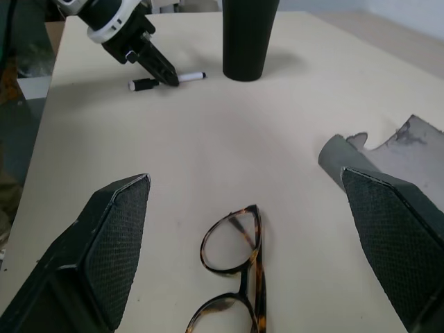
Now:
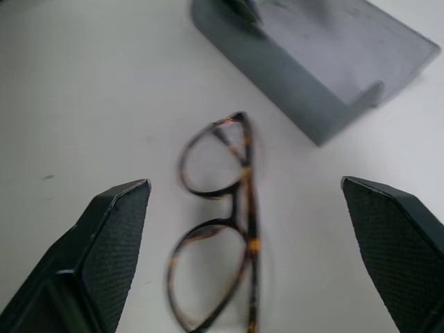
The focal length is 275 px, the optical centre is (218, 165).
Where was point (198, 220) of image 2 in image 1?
[214, 294]
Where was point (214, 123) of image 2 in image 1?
[230, 213]
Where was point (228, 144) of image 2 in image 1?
[242, 231]
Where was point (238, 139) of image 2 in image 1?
[250, 227]
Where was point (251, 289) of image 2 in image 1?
out of view
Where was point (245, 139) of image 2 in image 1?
[256, 227]
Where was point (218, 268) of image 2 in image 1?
out of view
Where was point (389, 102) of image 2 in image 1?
hidden
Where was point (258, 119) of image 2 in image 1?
[267, 211]
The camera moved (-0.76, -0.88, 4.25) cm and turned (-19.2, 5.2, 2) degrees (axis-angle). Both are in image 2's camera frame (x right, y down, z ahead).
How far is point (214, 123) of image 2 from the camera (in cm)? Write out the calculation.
In image 1: (230, 213)
Lens distortion: small
With the camera's turn undone = (230, 213) rotated by (19.2, -5.2, -2) degrees = (205, 120)
Disparity in x = 205 - 214 = -9 px, too small to triangulate
Estimated depth ~ 18.6 cm
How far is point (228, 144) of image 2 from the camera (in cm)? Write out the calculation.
In image 1: (242, 231)
Lens distortion: small
With the camera's turn undone = (242, 231) rotated by (19.2, -5.2, -2) degrees = (217, 137)
Disparity in x = 217 - 228 = -11 px
Pixels from centre = 217 - 218 = -1 px
Depth = (focal length * move right - pixels from centre * move ahead) / disparity = (275 * (-0.76) - (-1) * 4.25) / (-11) = (-209 - (-4.25)) / (-11) = -204.75 / (-11) = 18.6 cm
